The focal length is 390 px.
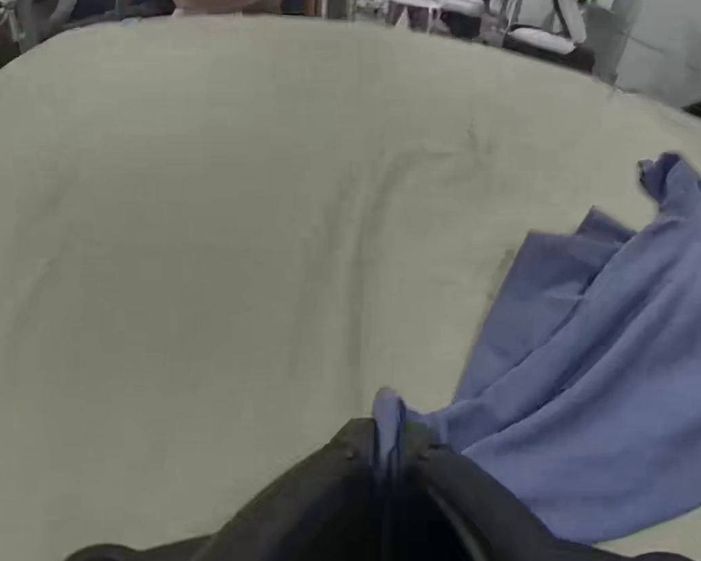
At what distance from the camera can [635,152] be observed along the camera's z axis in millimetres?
447

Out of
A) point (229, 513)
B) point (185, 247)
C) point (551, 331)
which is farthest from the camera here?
point (185, 247)

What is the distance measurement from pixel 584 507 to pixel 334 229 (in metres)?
0.21

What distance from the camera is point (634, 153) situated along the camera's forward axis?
447mm

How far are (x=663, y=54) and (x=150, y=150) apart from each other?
3.56m

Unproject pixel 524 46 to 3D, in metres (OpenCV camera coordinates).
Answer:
(1.227, -1.691, 2.264)

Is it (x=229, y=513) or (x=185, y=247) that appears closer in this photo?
(x=229, y=513)

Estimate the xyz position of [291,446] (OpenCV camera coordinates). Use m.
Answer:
(-0.026, 0.070, 0.155)

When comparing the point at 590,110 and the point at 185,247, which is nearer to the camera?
the point at 185,247

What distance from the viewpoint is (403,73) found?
0.51 meters

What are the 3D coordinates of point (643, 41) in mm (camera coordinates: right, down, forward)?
(2236, -1846, 2023)

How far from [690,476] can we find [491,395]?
0.12 meters

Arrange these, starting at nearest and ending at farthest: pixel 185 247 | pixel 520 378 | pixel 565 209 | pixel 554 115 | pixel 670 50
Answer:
pixel 520 378 → pixel 185 247 → pixel 565 209 → pixel 554 115 → pixel 670 50

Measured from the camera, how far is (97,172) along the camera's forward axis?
277 mm

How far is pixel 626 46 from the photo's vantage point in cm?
210.7

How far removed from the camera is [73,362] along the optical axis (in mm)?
165

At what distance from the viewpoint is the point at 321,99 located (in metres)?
0.40

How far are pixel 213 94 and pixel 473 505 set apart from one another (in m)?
0.45

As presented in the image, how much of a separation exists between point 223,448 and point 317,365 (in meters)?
0.06

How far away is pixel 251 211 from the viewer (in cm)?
25.7

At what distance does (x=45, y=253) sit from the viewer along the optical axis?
211 millimetres

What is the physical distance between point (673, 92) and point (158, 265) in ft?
12.22
